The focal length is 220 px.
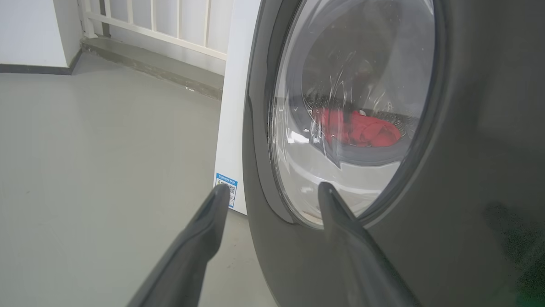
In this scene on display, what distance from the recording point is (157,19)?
3.614 feet

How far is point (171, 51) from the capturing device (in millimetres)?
1216

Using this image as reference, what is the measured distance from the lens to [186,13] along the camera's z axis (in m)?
1.059

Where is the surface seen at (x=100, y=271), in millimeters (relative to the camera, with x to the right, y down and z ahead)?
(-381, 262, 464)

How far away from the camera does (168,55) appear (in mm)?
1229

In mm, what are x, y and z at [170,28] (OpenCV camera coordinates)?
(-497, -609, 1112)

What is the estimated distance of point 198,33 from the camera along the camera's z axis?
1097 mm

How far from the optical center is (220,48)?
1.110 meters

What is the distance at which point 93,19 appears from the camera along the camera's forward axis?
115.7 centimetres

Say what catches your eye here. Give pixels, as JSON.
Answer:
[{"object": "blue sticker", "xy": [227, 180]}]

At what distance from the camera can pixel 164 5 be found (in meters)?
1.062

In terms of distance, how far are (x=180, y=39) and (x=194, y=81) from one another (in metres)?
0.211
